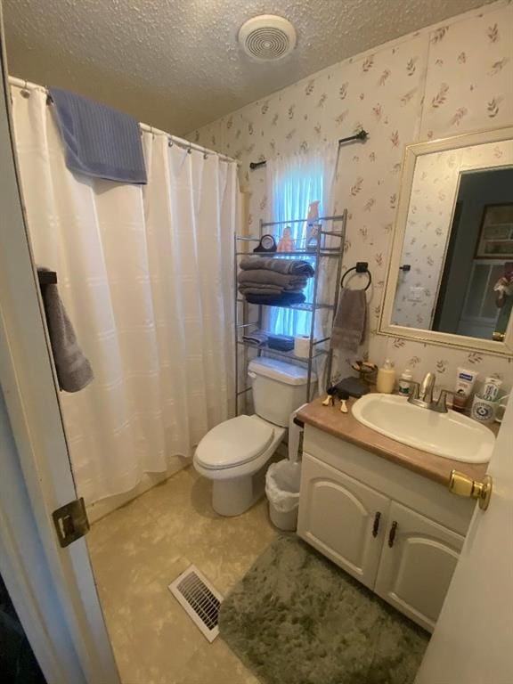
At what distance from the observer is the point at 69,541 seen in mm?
489

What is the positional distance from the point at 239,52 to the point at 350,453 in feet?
5.86

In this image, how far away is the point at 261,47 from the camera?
1.25 m

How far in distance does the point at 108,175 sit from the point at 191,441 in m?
1.59

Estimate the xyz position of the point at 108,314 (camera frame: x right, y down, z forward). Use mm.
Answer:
(-710, -130, 1377)

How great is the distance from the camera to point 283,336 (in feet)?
6.04

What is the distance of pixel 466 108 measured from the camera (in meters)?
1.12

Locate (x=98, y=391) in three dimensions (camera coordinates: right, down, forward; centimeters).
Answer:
(-78, 25, 143)

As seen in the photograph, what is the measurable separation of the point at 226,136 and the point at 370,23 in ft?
3.26

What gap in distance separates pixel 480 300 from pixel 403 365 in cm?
42

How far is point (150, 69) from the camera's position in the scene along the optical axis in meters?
1.39

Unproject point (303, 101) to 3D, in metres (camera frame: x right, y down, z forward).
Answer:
(0.25, -1.27, 1.51)

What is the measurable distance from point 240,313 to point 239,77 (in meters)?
1.27

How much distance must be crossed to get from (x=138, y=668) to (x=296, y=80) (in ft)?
8.75

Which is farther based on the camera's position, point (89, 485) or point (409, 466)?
point (89, 485)

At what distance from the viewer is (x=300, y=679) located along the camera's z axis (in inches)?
39.9

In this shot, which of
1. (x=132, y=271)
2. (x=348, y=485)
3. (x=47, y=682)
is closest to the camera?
(x=47, y=682)

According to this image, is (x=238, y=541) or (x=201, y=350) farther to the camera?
(x=201, y=350)

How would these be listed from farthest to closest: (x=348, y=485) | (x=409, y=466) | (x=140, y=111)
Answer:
(x=140, y=111), (x=348, y=485), (x=409, y=466)

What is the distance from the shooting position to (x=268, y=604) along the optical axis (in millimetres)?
1210

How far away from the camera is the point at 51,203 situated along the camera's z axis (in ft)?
3.78

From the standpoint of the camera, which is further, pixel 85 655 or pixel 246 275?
pixel 246 275

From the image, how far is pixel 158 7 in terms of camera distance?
106 centimetres
